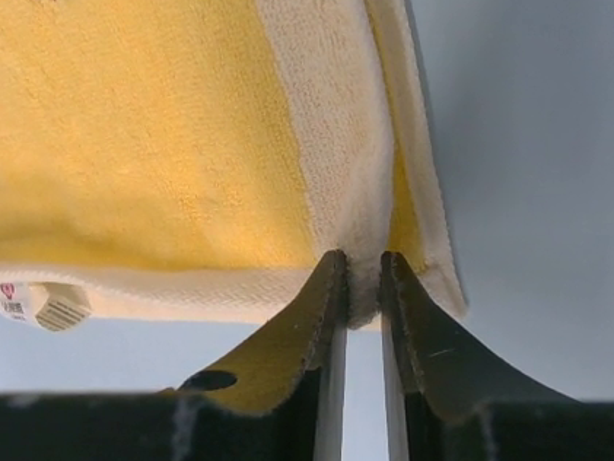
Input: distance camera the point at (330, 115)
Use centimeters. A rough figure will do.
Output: 14 centimeters.
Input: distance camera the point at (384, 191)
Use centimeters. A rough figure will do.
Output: 13 centimeters.
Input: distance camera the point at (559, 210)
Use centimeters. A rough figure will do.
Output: 12 centimeters.
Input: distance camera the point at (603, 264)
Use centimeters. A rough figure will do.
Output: 12 centimeters.
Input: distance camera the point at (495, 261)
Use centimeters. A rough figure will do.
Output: 13 centimeters.
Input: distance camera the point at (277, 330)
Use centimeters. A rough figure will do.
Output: 10 centimeters.
